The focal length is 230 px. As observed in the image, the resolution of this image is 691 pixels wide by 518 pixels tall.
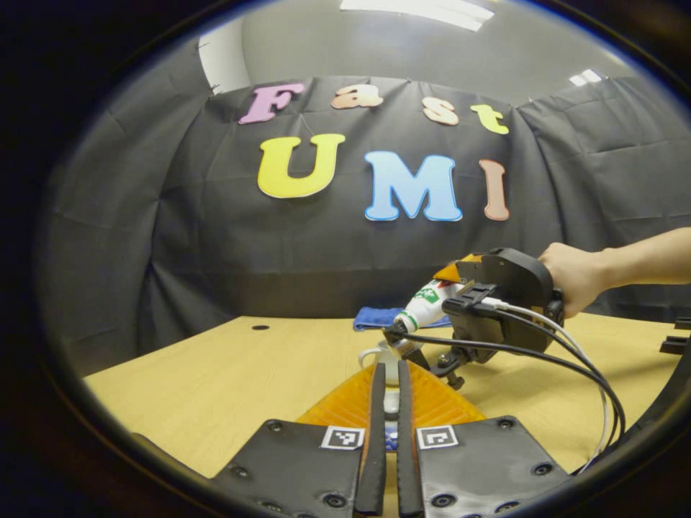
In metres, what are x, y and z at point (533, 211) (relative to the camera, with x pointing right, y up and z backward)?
(0.831, 0.257, -0.759)

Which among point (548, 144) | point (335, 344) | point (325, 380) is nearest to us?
point (325, 380)

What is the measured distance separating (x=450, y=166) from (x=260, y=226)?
80.2 centimetres

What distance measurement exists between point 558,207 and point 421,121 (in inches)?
31.83

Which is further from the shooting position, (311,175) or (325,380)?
(311,175)

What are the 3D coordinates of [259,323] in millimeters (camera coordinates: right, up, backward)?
(-310, -249, -743)

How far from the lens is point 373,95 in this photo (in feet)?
2.87

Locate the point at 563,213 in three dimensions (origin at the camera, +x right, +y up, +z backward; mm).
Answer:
(978, 259, -678)

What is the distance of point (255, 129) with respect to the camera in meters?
0.87

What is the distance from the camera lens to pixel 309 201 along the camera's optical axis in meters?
0.83

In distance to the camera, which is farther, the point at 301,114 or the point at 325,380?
the point at 301,114

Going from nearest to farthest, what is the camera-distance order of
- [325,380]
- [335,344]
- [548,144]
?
[325,380] < [335,344] < [548,144]

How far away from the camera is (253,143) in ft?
2.82

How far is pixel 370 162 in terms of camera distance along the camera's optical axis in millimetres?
836

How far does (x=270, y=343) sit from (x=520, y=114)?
174.2cm

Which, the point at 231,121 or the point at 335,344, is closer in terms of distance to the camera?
the point at 335,344

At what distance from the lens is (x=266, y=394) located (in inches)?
11.40

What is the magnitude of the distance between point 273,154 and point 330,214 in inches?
16.21

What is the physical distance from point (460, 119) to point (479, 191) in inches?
18.77

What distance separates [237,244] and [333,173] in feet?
1.57

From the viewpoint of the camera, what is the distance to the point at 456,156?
0.82 metres

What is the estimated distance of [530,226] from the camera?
30.19 inches

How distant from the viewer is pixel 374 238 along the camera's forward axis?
2.647 feet
